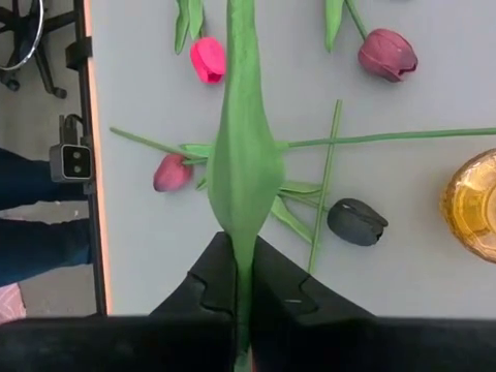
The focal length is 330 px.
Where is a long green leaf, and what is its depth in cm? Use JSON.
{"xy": [245, 161], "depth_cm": 8.4}
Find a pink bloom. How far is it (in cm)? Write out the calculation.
Location: (388, 57)
Opposite edges: (364, 43), (415, 69)
Size in the image = √((415 − 364)² + (69 − 43)²) = 57 px
Real size ≈ 4.5 cm
Depth = focal length × real size ÷ size in the image = 330 × 4.5 ÷ 57 = 26.1 cm
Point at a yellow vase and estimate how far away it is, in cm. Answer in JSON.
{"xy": [489, 206], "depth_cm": 17.9}
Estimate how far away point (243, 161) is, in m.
0.084
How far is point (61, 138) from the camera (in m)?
0.420
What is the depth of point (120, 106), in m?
0.424
